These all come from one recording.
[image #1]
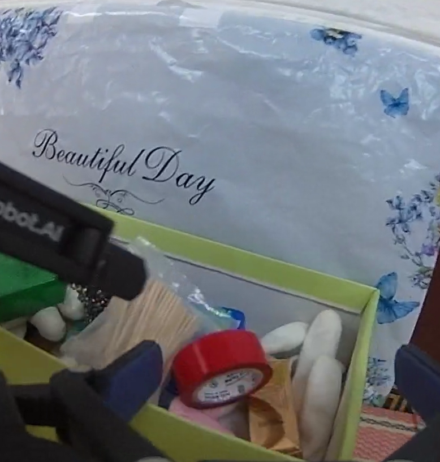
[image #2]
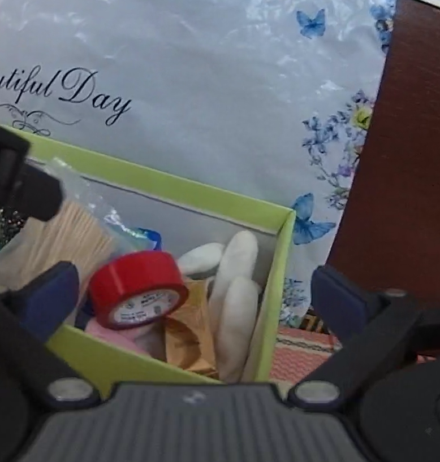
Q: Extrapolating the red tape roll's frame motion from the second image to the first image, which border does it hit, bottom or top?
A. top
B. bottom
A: B
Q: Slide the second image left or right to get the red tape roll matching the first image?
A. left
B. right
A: B
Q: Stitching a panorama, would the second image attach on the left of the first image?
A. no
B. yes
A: A
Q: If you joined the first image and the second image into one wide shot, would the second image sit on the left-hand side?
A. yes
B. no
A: B
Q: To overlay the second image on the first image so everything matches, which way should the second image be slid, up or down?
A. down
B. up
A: A
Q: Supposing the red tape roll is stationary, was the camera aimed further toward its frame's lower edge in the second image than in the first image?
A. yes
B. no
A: A
